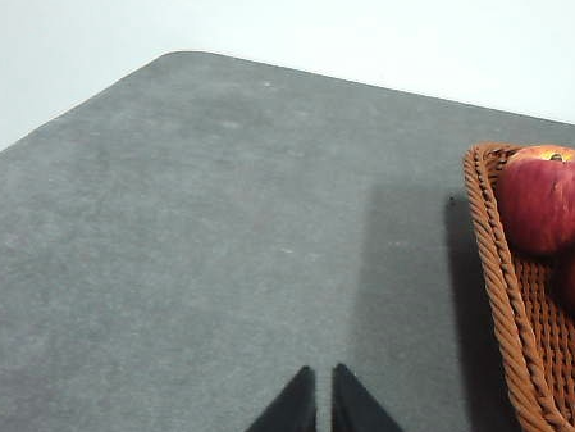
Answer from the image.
Input: In this picture, how far from the camera is the red apple at 552,198?
Output: around 35.0 cm
Input: What's the distance to the spot at 356,45 from the camera position?
Output: around 69.8 cm
Input: Give the depth of the spot at 450,35 relative to the camera.
Output: around 67.4 cm
Input: Not the pixel distance, the real one: how far is the spot at 374,430 from the red apple at 552,198?
Output: around 30.2 cm
Input: Work out how far the spot at 374,430 is from the camera's viewpoint.
Output: around 9.1 cm
